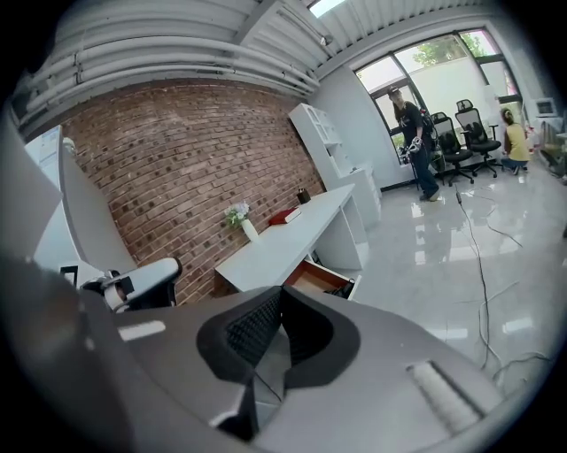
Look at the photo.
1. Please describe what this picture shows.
A wide-angle view past a gripper shows a room with a brick-patterned wall, a white desk with an open drawer, black office chairs and two people near the windows.
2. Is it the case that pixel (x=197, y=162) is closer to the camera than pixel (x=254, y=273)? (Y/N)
N
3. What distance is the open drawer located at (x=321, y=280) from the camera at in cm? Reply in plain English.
In this image, the depth of the open drawer located at (x=321, y=280) is roughly 67 centimeters.
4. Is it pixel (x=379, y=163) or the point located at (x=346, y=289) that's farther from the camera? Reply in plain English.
Of pixel (x=379, y=163) and the point located at (x=346, y=289), the more distant from the viewpoint is pixel (x=379, y=163).
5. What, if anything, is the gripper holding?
The gripper does not appear to be holding anything.
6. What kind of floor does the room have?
The room has a shiny, light-coloured floor.
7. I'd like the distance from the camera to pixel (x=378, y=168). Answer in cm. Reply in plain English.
The camera sees pixel (x=378, y=168) at a depth of 225 centimeters.
